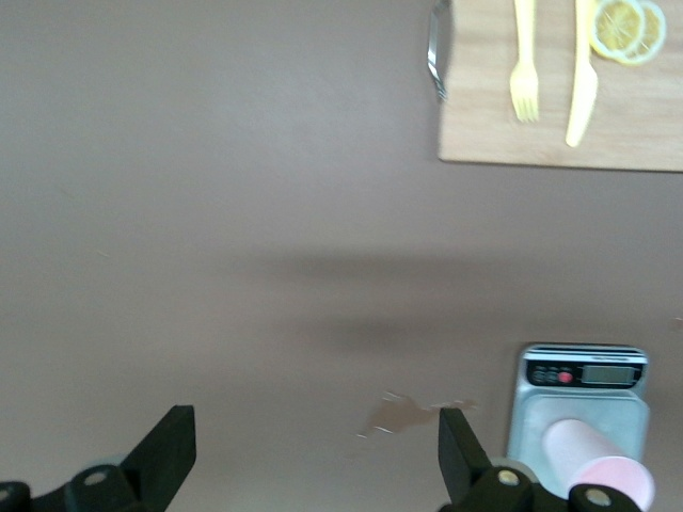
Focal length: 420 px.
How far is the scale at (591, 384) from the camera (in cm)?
45.8
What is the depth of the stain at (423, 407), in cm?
51.4
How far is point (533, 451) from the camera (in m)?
0.48
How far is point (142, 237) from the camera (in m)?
0.47
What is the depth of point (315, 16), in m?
0.42
